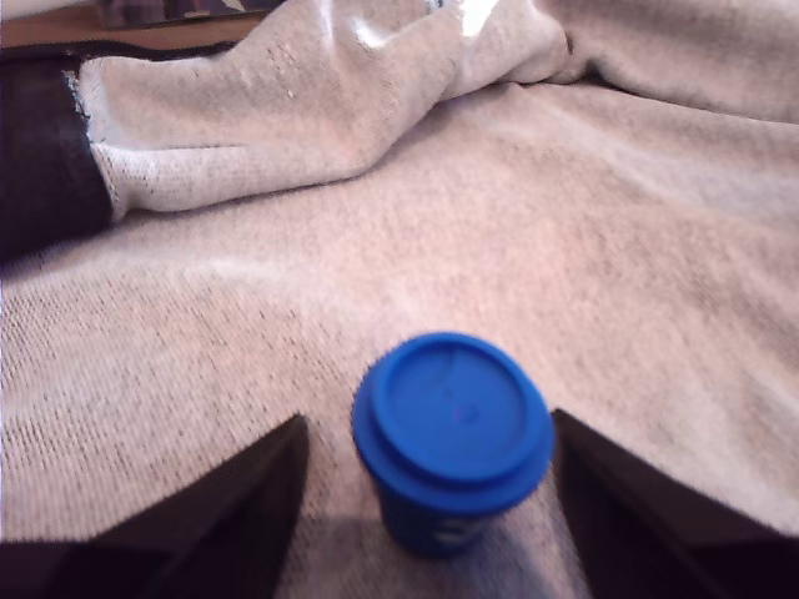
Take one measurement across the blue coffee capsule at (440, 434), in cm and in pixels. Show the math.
Actual span: about 3.2 cm
Edges: (378, 361), (506, 511)
Apparent span = sqrt((506 - 378)^2 + (511 - 361)^2) = 197 px
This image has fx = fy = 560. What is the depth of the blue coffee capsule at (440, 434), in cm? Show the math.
Depth = focal length * actual span / apparent span = 560 * 3.2 / 197 = 9.1 cm
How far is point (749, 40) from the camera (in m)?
0.264
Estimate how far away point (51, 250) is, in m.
0.179
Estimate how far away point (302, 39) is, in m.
0.226
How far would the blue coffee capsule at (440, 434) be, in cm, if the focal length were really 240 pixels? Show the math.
Depth = focal length * actual span / apparent span = 240 * 3.2 / 197 = 3.9 cm
